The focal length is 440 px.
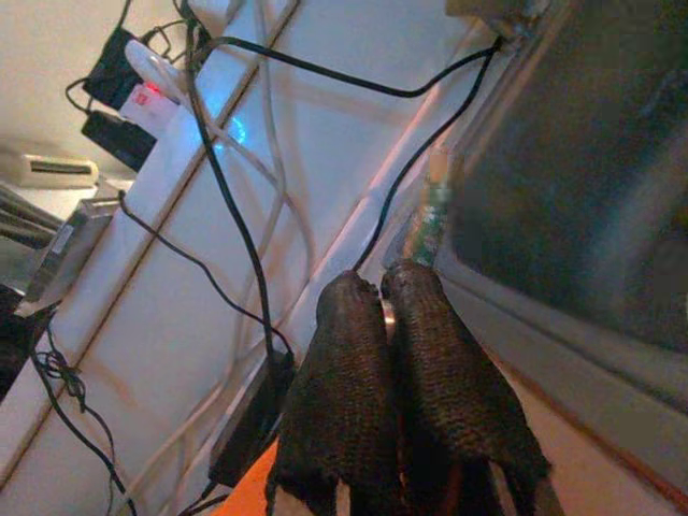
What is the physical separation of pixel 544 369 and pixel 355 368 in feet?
0.420

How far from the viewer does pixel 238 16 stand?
39.3 cm

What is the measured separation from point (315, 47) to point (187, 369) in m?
0.359

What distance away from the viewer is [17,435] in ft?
1.457

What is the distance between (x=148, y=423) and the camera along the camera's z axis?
470mm

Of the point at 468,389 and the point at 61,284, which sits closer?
the point at 468,389

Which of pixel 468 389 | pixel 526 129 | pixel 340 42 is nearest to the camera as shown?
pixel 468 389

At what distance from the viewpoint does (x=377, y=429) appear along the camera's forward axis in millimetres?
59

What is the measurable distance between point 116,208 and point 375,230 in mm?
259

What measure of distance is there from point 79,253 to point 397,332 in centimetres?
41.4

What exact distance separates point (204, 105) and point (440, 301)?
39.4 cm

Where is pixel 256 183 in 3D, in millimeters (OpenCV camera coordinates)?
(-92, -78, 442)

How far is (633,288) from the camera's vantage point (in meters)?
0.345

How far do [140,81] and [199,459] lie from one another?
0.415 metres

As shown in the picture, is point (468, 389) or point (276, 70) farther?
point (276, 70)

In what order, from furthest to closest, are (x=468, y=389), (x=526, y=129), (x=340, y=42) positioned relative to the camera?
1. (x=340, y=42)
2. (x=526, y=129)
3. (x=468, y=389)

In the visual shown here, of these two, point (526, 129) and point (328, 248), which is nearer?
point (526, 129)

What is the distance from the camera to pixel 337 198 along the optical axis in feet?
1.521

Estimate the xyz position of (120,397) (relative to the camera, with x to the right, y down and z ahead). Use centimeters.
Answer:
(-24.2, 14.8, 46.4)

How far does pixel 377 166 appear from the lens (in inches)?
18.28

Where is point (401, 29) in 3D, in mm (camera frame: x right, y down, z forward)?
(56, -235, 439)

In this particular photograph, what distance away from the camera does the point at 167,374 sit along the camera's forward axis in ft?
1.519

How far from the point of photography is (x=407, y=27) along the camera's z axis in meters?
0.439
